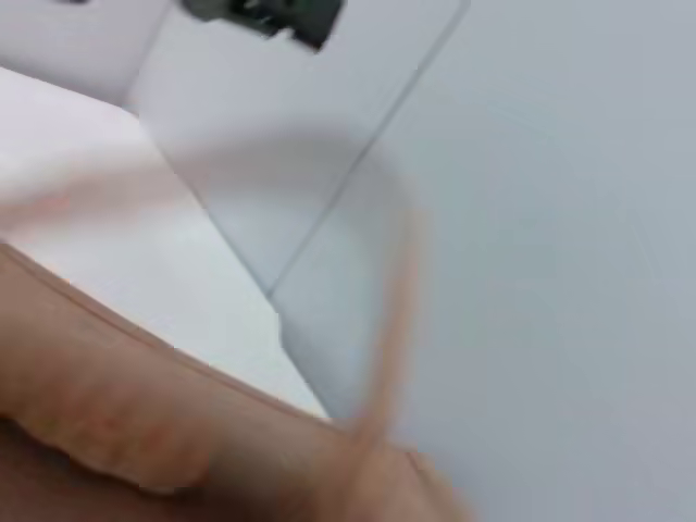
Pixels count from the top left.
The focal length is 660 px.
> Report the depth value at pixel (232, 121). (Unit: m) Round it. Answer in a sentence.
Seen from the camera, pixel (232, 121) lies at a depth of 0.68 meters.
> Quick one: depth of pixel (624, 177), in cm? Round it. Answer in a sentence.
Relative to the camera, pixel (624, 177) sits at a depth of 43 centimeters.
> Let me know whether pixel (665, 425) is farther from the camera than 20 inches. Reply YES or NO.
NO
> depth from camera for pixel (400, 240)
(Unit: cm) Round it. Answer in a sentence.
From where the picture was taken, pixel (400, 240) is about 53 centimeters away.
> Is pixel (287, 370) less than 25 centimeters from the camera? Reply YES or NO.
NO
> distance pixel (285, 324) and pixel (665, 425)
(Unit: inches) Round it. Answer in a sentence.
A straight line from pixel (285, 324) to pixel (665, 425) would be 13 inches long.
